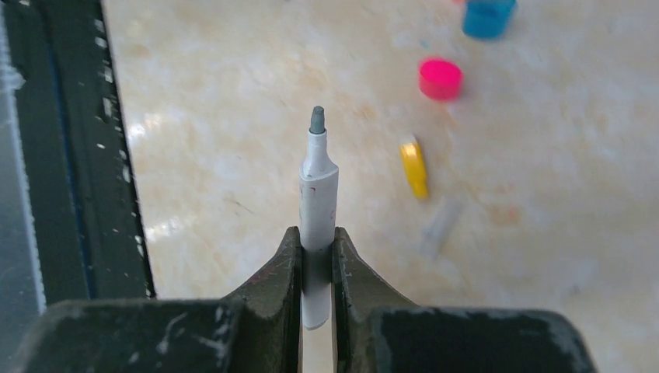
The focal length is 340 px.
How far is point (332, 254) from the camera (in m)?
0.117
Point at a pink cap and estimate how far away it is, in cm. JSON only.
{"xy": [440, 73], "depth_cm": 19.3}
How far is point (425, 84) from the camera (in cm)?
20.4
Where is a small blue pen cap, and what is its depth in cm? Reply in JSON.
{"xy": [486, 27], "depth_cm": 20.1}
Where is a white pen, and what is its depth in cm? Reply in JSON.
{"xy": [319, 171], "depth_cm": 9.9}
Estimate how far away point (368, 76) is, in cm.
23.6
